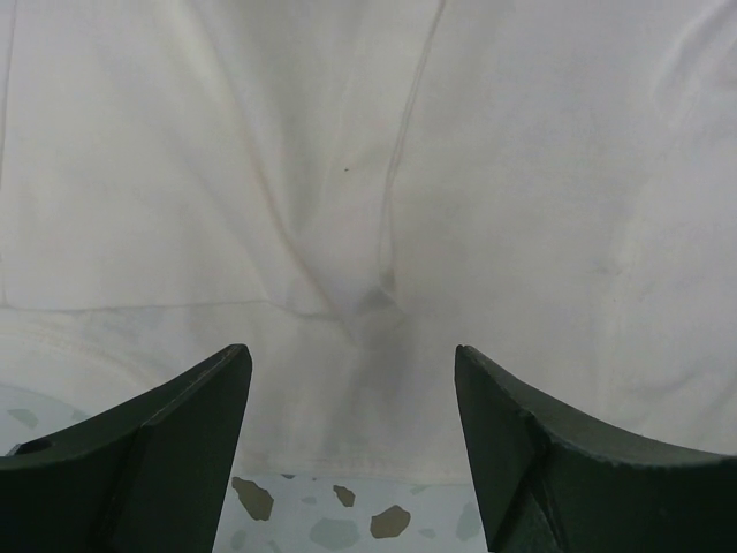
How much more must the gripper move forward for its fingers to be level with the white cloth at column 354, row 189, in inches?
2.9 inches

